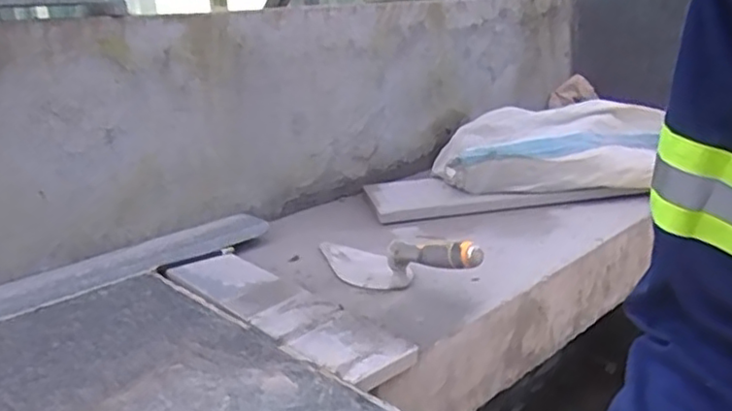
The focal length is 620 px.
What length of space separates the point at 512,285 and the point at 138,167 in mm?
552

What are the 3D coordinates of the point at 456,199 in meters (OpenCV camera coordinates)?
(0.159, -0.011, 1.092)

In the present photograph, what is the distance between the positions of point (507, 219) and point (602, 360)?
884 mm

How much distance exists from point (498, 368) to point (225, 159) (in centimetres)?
52.3

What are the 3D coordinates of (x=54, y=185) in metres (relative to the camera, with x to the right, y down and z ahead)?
(-0.414, -0.027, 0.829)

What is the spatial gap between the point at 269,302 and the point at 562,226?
1.630 feet

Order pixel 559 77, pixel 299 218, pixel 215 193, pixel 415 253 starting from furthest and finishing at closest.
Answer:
pixel 559 77, pixel 299 218, pixel 215 193, pixel 415 253

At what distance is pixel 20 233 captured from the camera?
811 mm

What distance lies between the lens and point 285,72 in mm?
1055

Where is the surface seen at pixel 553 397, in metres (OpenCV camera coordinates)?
(0.499, 0.512, 1.653)

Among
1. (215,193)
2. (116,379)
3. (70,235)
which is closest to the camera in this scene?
(116,379)

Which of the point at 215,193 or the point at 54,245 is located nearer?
the point at 54,245

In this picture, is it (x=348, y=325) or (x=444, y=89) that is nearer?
(x=348, y=325)

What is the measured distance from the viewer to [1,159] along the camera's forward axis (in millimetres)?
776

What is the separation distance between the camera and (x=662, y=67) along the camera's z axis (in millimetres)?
1515

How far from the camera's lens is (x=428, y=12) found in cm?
131.3

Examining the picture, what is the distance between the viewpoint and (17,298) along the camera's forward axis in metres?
0.762

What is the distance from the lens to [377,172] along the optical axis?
4.042 ft

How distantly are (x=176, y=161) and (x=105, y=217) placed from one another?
13.1 cm

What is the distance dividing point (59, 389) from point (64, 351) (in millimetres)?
70

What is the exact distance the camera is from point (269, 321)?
70.5 centimetres

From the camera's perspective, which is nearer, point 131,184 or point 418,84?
point 131,184

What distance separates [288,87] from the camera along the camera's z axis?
1.059 m
